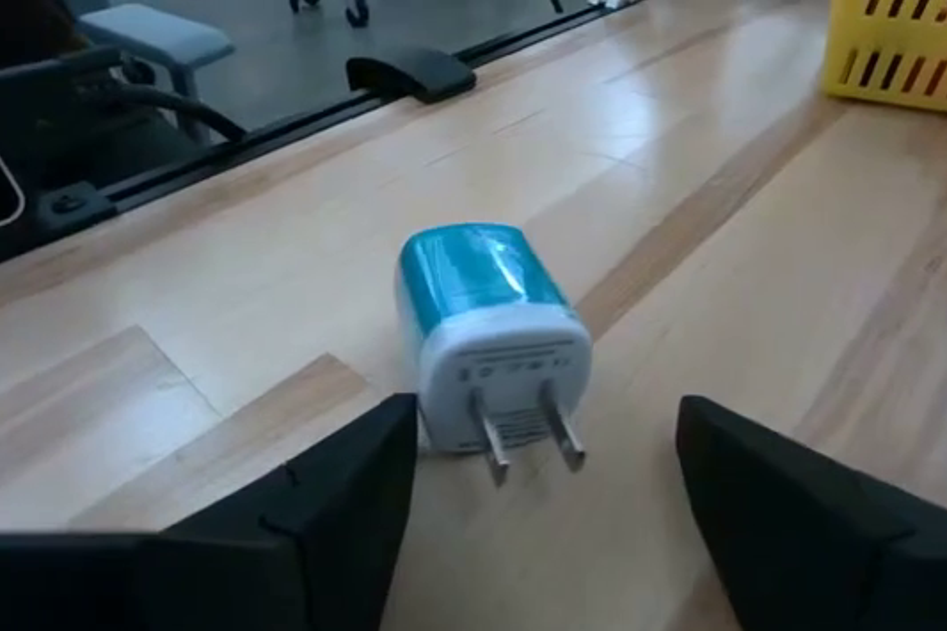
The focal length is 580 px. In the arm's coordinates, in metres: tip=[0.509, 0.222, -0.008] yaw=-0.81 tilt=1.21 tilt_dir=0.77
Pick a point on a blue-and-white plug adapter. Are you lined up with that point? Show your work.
Blue-and-white plug adapter: at (500, 342)
Where the gripper would land if lowered vertically: (550, 419)
Gap right in the image: about -0.009 m
Gap up in the image: about -0.005 m (measured parallel to the ground, though from here the point appears above the landing spot)
Image right, in the arm's axes = (cos(yaw), sin(yaw)) = (cos(-0.81), sin(-0.81)) = (0.689, -0.724)
Image up, in the arm's axes = (-sin(yaw), cos(yaw)) = (0.724, 0.689)
Move = gap right * image right + gap up * image up = -0.009 * (0.689, -0.724) + (-0.005) * (0.724, 0.689) = (-0.010, 0.003) m
New position = tip + move = (0.509, 0.222) + (-0.010, 0.003) = (0.499, 0.225) m
Distance to move = sqrt((-0.010)^2 + 0.003^2) = 0.010 m
Lined up (within 0.02 m)? 0.010 < 0.02, so yes
